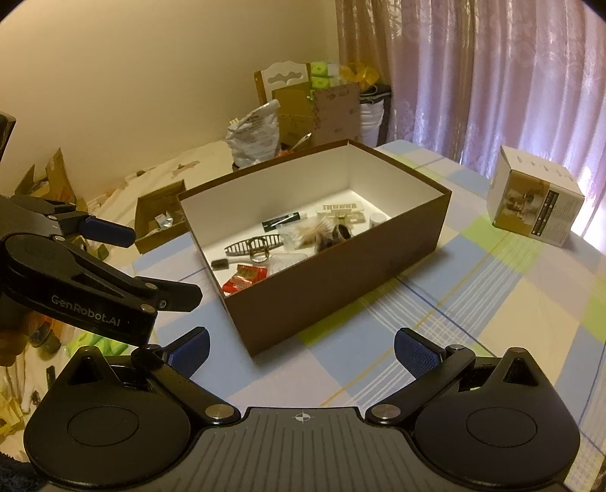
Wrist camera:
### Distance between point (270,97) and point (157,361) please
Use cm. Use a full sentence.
The real-world distance between point (270,97) and point (157,361) is approximately 154.5 cm.

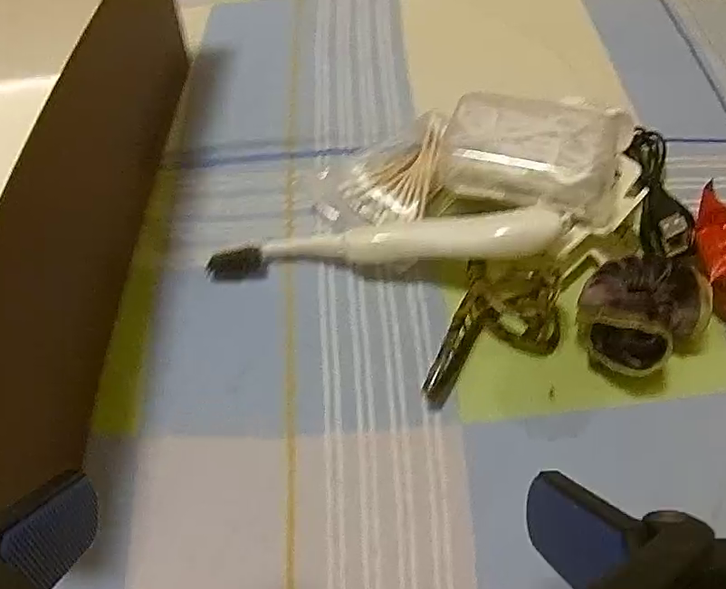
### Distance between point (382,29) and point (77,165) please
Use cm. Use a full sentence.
The real-world distance between point (382,29) and point (77,165) is approximately 26.4 cm.

